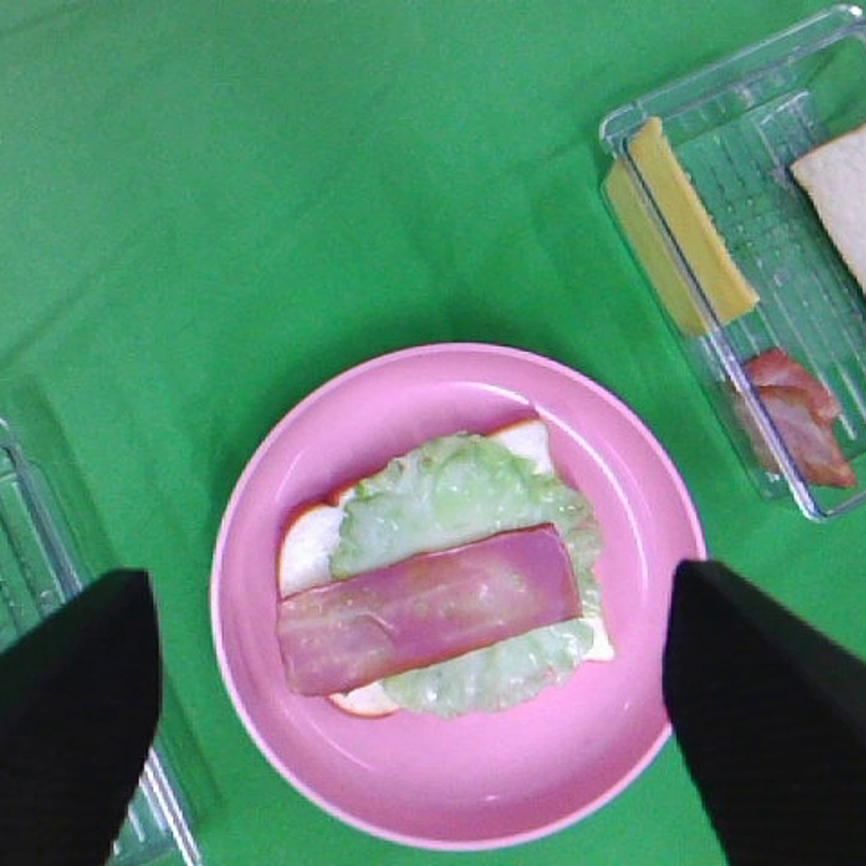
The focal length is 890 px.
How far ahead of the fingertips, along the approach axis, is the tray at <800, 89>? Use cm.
roughly 36.7 cm
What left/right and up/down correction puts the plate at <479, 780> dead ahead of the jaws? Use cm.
3.3 cm to the right and 21.9 cm down
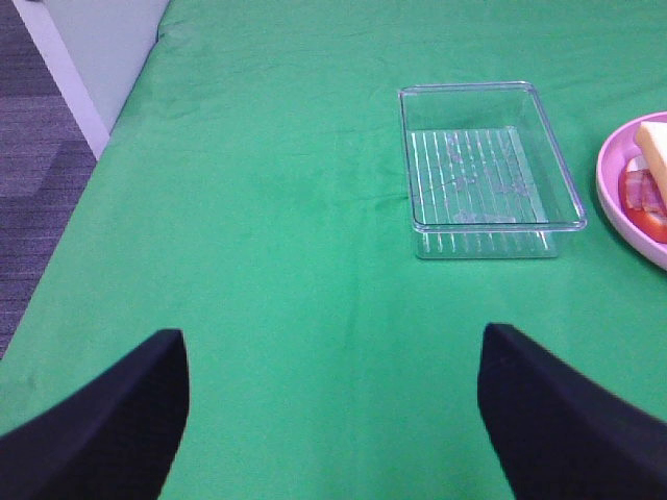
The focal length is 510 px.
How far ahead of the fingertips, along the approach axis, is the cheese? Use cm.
roughly 34.5 cm
